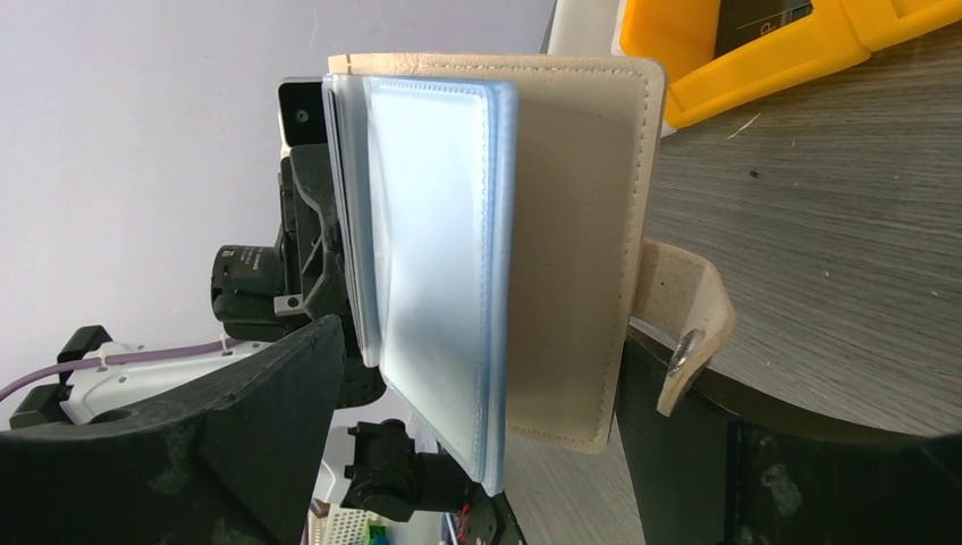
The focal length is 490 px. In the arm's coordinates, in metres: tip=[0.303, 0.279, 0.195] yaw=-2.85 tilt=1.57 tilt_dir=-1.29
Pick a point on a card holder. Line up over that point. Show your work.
Card holder: pixel (422, 152)
Going straight down, the gripper lands at: (863, 425)
Error right in the picture ≈ 0.050 m, after correcting for the viewing angle (in raw pixels, the point is left of the landing spot)
Error up in the picture ≈ 0.007 m
Picture right, in the arm's axes = (cos(yaw), sin(yaw)) = (cos(-2.85), sin(-2.85)) = (-0.958, -0.287)
Picture up, in the arm's axes = (-sin(yaw), cos(yaw)) = (0.287, -0.958)
Move = error right × picture right + error up × picture up = 0.050 × (-0.958, -0.287) + 0.007 × (0.287, -0.958) = (-0.046, -0.021) m
Target = tip + move = (0.303, 0.279) + (-0.046, -0.021) = (0.257, 0.258) m
Distance to move = √((-0.046)² + (-0.021)²) = 0.051 m
Lined up before the move (within 0.02 m)? 0.051 ≥ 0.02, so no
